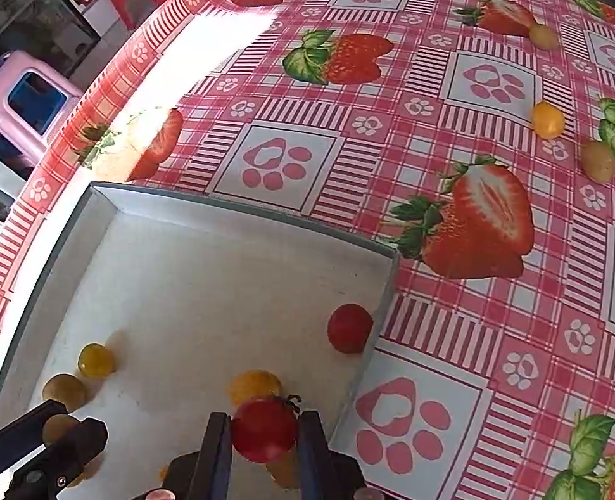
Between pixel column 82, row 57 and pixel column 278, row 497, the nearer to the camera turns out to be pixel column 278, row 497.
Between pixel column 377, row 469 and pixel column 7, row 307, the nearer to the camera turns out to be pixel column 377, row 469.
Between pixel column 37, row 240 and pixel column 171, row 438, the nearer to the camera turns out to be pixel column 171, row 438.
The straight-line distance between pixel column 82, row 57 and pixel column 278, row 497 is 2.108m.
Relative to the camera, pixel column 312, row 71 sits at a depth of 0.293m.
